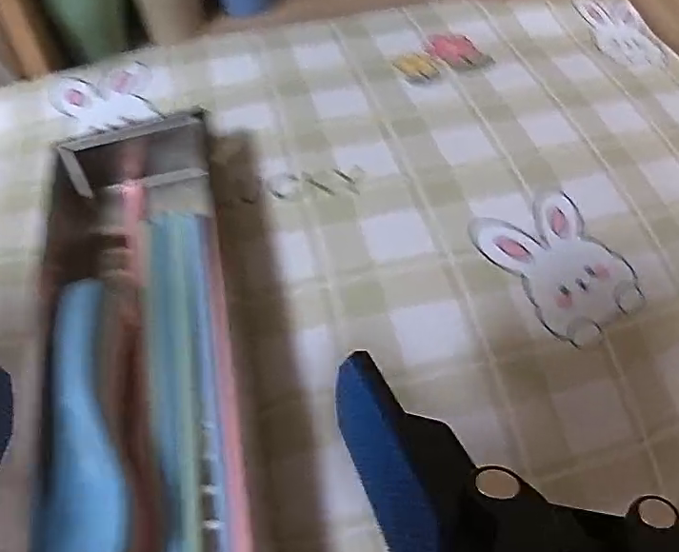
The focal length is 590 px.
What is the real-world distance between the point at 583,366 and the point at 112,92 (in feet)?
1.200

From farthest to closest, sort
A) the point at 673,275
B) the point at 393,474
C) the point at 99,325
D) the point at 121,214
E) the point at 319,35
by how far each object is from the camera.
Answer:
the point at 319,35
the point at 121,214
the point at 673,275
the point at 99,325
the point at 393,474

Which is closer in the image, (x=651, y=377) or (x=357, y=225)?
(x=651, y=377)

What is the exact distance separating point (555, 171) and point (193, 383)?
248mm

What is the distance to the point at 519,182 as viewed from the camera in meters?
0.344

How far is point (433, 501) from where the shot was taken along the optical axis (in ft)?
0.267

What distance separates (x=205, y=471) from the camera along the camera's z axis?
24.3 centimetres

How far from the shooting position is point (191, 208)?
0.337 metres

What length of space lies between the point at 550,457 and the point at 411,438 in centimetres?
18.2

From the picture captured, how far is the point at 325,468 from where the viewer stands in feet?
0.798

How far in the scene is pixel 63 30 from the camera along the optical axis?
1.392 feet

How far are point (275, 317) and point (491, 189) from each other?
0.495ft

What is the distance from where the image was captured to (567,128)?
1.225 feet

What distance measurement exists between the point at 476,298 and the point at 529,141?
5.19 inches

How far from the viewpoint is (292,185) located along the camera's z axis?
13.57 inches

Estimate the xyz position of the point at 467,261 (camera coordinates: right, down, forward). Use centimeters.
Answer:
(6.9, -0.7, 31.0)

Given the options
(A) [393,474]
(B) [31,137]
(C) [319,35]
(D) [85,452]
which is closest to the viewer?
(A) [393,474]

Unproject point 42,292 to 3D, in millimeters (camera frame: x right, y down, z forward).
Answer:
(-139, 9, 252)

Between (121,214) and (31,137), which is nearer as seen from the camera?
(121,214)

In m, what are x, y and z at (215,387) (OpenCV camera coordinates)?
(-0.055, 0.052, 0.263)

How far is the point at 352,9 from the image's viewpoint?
0.518 metres

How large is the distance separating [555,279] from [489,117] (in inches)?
5.20

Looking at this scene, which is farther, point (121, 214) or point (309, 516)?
point (121, 214)
